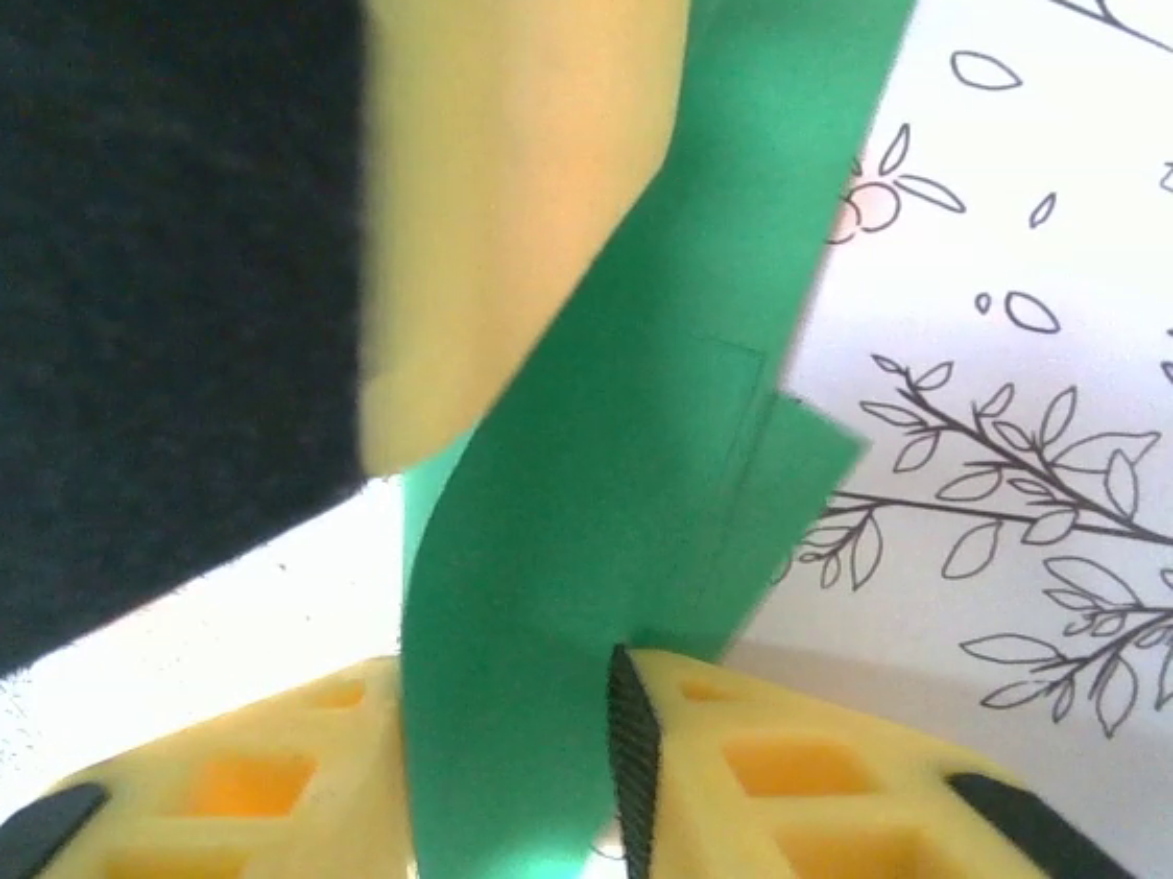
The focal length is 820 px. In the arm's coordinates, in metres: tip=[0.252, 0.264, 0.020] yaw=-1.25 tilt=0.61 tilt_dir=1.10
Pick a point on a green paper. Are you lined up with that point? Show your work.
Green paper: at (637, 483)
Going straight down, the gripper lands at: (521, 687)
Offset right in the image ~ 0.013 m
Offset up in the image ~ 0.024 m
Image right, in the arm's axes = (cos(yaw), sin(yaw)) = (cos(-1.25), sin(-1.25)) = (0.315, -0.949)
Image up, in the arm's axes = (-sin(yaw), cos(yaw)) = (0.949, 0.315)
Move = offset right * image right + offset up * image up = 0.013 * (0.315, -0.949) + 0.024 * (0.949, 0.315) = (0.027, -0.005) m
New position = tip + move = (0.252, 0.264) + (0.027, -0.005) = (0.279, 0.259) m
Length of the move = sqrt(0.027**2 + (-0.005)**2) = 0.027 m
Lined up (within 0.02 m)? 0.027 >= 0.02, so no
